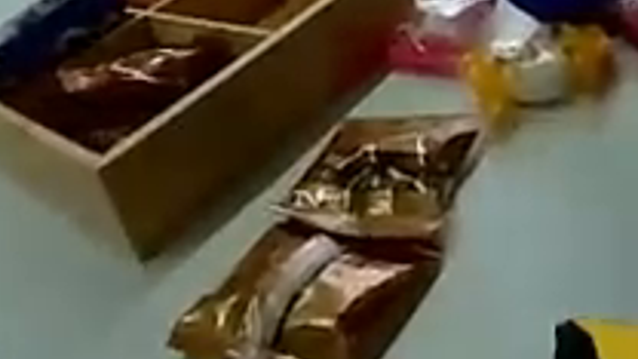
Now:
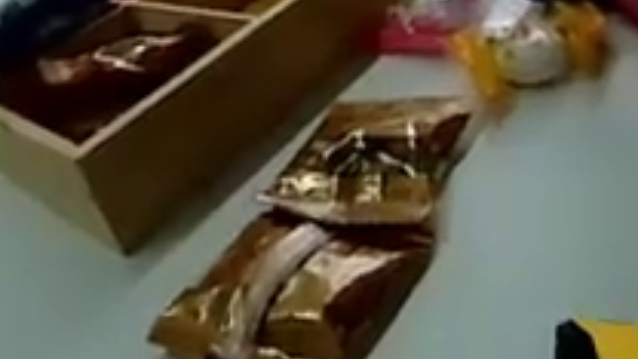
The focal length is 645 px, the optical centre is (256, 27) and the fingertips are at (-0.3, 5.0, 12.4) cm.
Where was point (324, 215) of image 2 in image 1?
[337, 227]
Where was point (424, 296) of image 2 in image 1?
[433, 306]
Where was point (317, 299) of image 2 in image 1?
[331, 308]
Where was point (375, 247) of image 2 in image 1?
[386, 259]
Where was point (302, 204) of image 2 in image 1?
[315, 216]
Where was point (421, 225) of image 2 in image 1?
[430, 239]
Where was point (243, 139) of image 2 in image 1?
[258, 151]
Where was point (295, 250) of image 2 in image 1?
[310, 260]
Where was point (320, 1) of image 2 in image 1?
[333, 17]
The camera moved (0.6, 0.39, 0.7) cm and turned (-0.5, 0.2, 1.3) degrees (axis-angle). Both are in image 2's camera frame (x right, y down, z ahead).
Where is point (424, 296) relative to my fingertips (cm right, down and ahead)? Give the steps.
Match in image 1: (433, 306)
Lens distortion: too large to triangulate
Estimated depth ≈ 17.4 cm
Right of the camera ≈ 5.0 cm
Down from the camera ≈ 7.9 cm
From the fingertips = (right, down, depth) − fingertips = (5.0, 7.9, 17.4) − (-0.3, 5.0, 12.4) = (5.3, 2.9, 5.0) cm
If I closed now, would that point be between the fingertips? no
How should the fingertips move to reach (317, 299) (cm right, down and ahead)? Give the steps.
Match in image 1: (331, 308)
Lens distortion: too large to triangulate
Estimated depth ≈ 16.5 cm
Right of the camera ≈ 1.7 cm
Down from the camera ≈ 7.4 cm
From the fingertips = (right, down, depth) − fingertips = (1.7, 7.4, 16.5) − (-0.3, 5.0, 12.4) = (2.0, 2.4, 4.1) cm
If I closed now, would that point be between the fingertips? no
